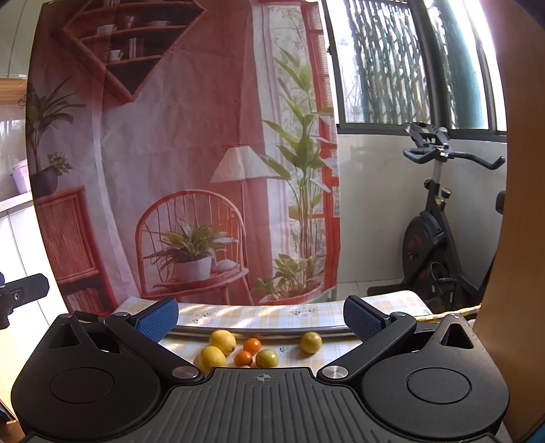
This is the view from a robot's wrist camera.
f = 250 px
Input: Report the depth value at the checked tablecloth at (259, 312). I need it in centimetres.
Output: Depth: 68 cm.
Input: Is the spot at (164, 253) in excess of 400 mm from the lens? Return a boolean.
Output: true
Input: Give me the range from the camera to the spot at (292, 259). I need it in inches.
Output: The camera is 44 in from the spot at (292, 259).
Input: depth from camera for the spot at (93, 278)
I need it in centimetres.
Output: 74 cm or so.
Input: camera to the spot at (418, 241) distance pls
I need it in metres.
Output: The depth is 1.22 m.
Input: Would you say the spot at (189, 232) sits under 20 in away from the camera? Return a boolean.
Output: false
